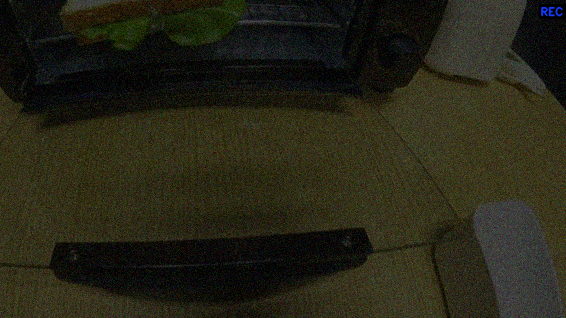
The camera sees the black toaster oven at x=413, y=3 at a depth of 0.22 m.
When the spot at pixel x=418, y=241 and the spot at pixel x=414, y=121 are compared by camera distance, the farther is the spot at pixel x=414, y=121.
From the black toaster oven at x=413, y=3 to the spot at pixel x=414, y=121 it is 0.12 m.
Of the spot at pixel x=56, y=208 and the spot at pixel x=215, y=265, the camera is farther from the spot at pixel x=56, y=208.
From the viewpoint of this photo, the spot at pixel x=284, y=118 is 0.27 m away.
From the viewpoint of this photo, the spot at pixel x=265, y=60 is 0.26 m away.
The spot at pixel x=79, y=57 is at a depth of 0.23 m.
